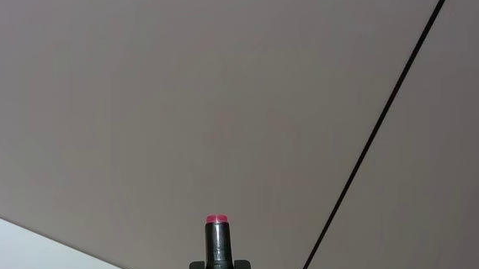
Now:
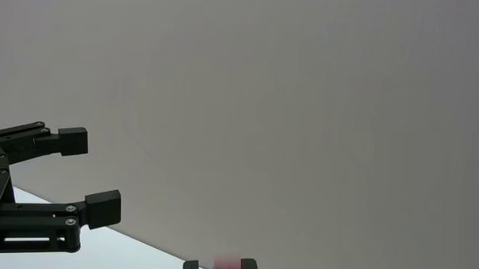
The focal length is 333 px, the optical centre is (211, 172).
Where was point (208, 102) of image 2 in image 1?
[45, 93]
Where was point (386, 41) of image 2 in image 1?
[194, 62]
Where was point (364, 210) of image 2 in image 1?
[183, 202]
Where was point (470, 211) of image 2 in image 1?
[256, 208]
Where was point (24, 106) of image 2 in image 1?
out of view
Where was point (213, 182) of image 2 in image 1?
[58, 169]
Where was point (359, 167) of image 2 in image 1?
[177, 167]
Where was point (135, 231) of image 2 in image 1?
out of view
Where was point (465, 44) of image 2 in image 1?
[251, 76]
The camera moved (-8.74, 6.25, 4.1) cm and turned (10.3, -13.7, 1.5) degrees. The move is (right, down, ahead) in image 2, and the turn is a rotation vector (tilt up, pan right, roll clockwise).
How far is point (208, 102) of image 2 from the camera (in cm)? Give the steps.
In image 1: (45, 93)
Lens distortion: small
Without the rotation = (45, 93) rotated by (-10.3, 13.7, -1.5) degrees = (137, 161)
Shift in x = 137 - 208 = -71 px
Pixels from centre = 137 - 211 = -74 px
Depth = (focal length × move right - pixels from centre × move ahead) / shift = (333 × (-8.74) - (-74) × 4.1) / (-71) = (-2910.42 - (-303.4)) / (-71) = -2607.02 / (-71) = 36.7 cm
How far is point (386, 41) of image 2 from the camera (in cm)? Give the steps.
In image 1: (194, 62)
Lens distortion: small
Without the rotation = (194, 62) rotated by (-10.3, 13.7, -1.5) degrees = (272, 124)
Shift in x = 272 - 386 = -114 px
Pixels from centre = 272 - 211 = 61 px
Depth = (focal length × move right - pixels from centre × move ahead) / shift = (333 × (-8.74) - 61 × 4.1) / (-114) = (-2910.42 - 250.1) / (-114) = -3160.52 / (-114) = 27.7 cm
